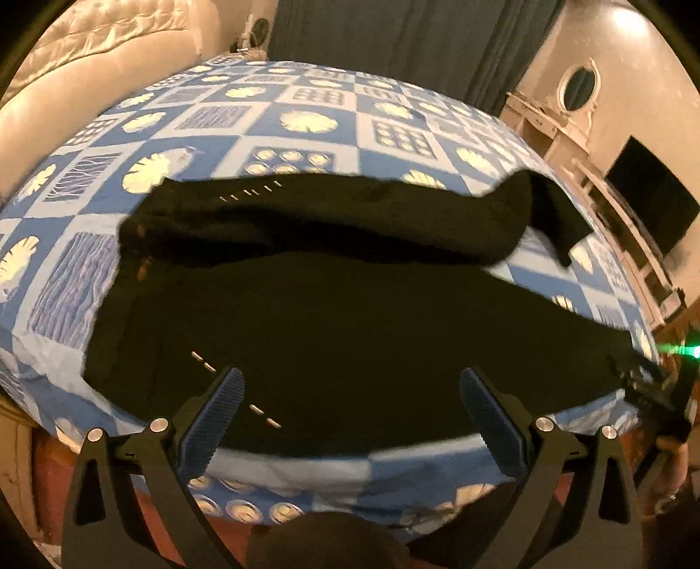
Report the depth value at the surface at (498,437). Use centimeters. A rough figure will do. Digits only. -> 7
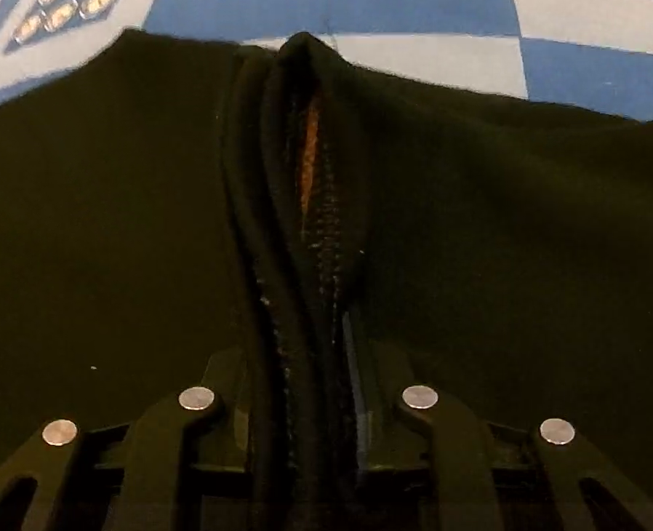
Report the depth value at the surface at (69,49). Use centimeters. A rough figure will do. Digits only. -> 25
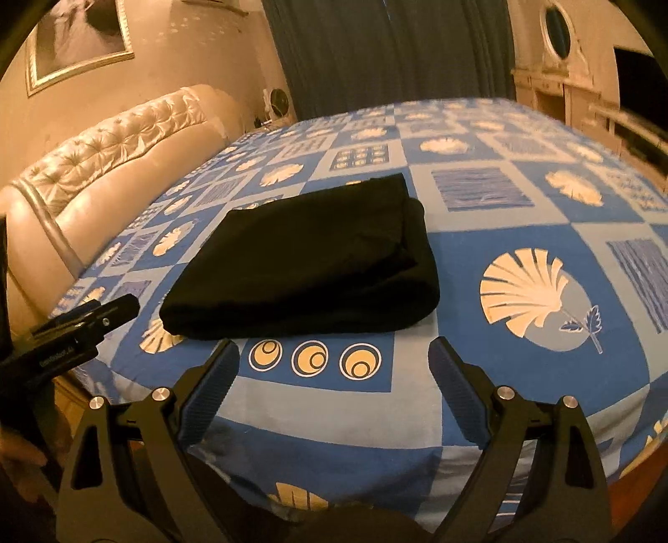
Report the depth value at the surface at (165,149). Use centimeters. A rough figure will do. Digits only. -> 101
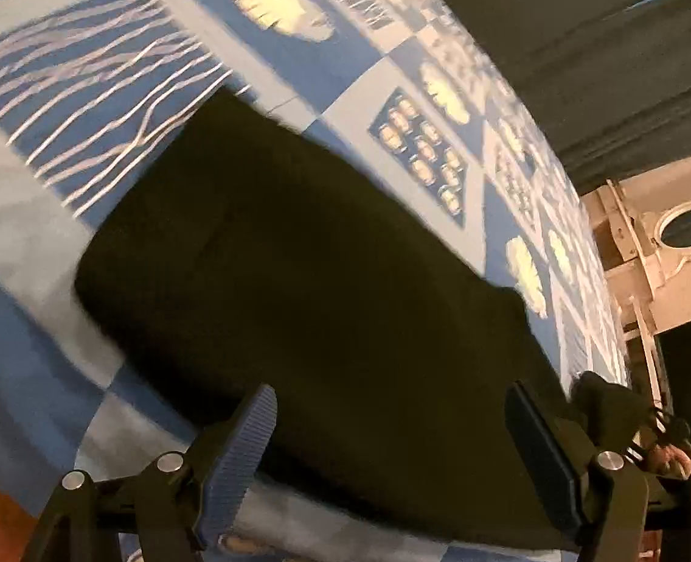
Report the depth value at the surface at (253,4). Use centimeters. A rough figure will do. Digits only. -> 27
